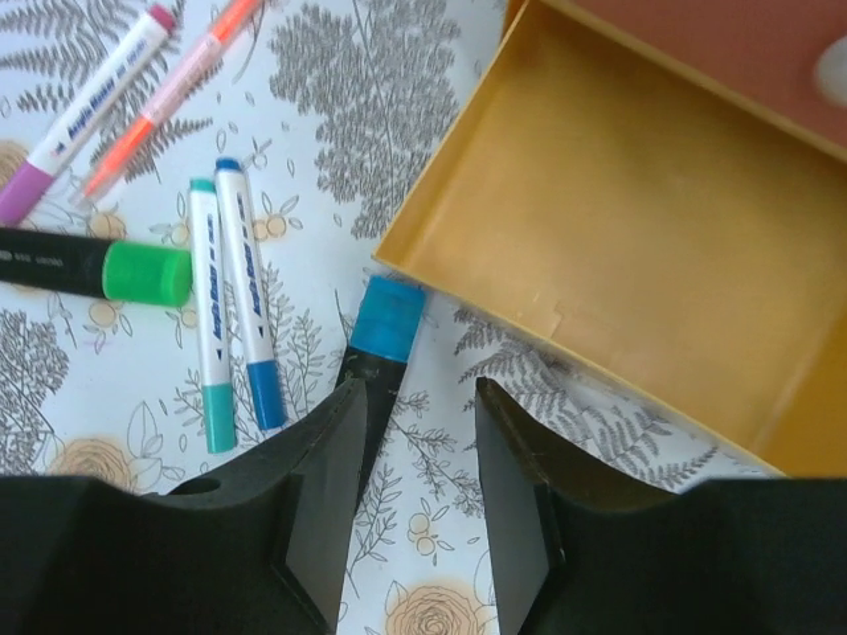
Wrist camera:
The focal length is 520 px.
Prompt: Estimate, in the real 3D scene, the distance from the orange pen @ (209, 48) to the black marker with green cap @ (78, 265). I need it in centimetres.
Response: 11.5 cm

